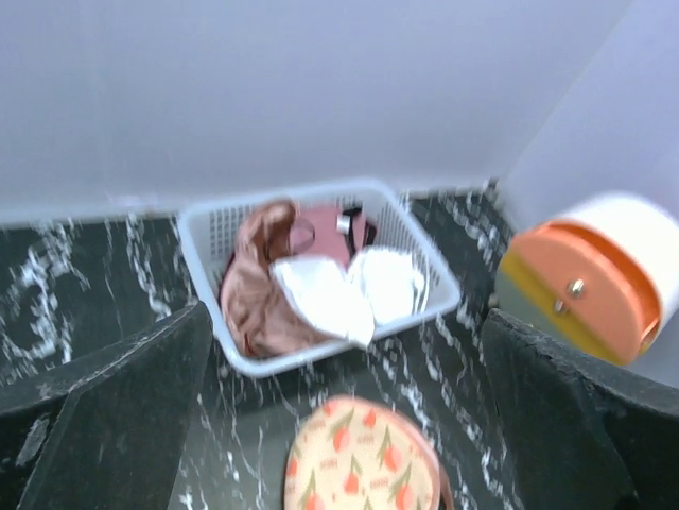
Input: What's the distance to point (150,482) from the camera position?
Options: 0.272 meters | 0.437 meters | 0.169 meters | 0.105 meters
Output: 0.105 meters
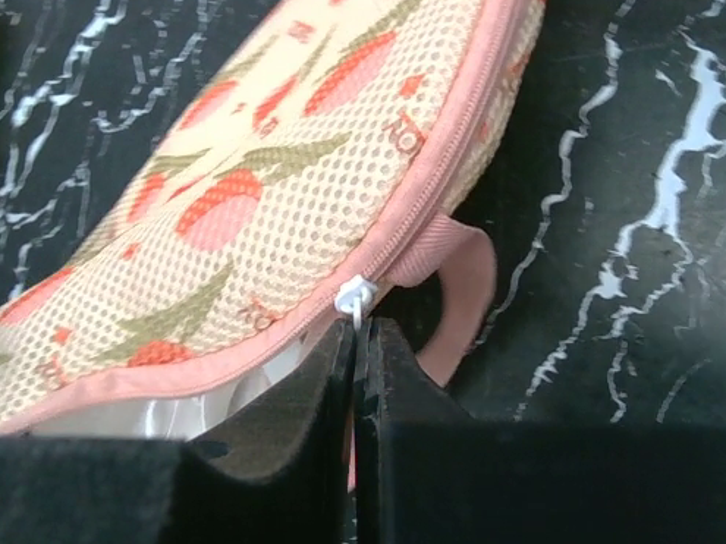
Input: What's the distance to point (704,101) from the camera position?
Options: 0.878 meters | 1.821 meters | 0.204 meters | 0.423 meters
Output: 0.204 meters
